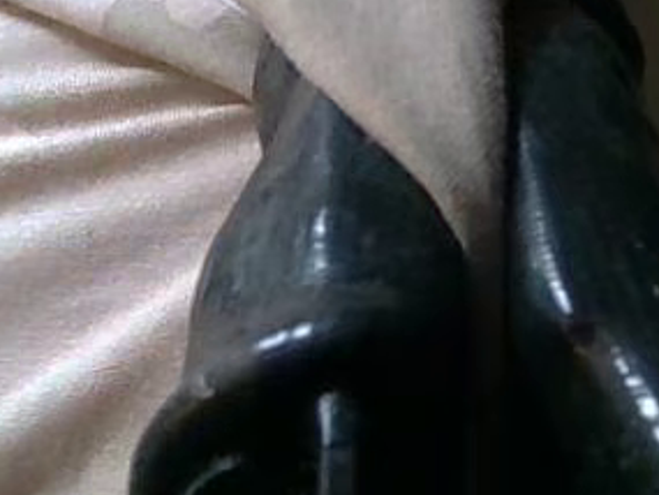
Input: What's the distance from my viewpoint to pixel (368, 54), in cm? A rough figure will do. Leave out the unit.
Output: 6
Input: Need the closer of pixel (368, 1) and pixel (5, 160) to the camera.
Output: pixel (368, 1)
Input: What's the depth of pixel (169, 237) in this frame, in cm? A rough figure will do. Leave out the unit.
Output: 10
Input: Is pixel (218, 68) or pixel (549, 126) the nearer one?
Output: pixel (549, 126)
Input: Between pixel (5, 160) and pixel (368, 54), what's the distance, in cm? A rough figure will do. Leave out the unit.
Output: 6
Input: Quick check: how far is pixel (218, 68) from pixel (549, 126), in cm? A rough figure will do. Leave out the unit.
Output: 5
Input: how far is it pixel (368, 1) to pixel (84, 54)
Report lengths in cm. A rough figure will do. Leave out the unit.
Output: 5
Input: From where this photo was taken, how far away is pixel (84, 54), in cm? A rough figure will do. Leave out the unit.
Output: 11
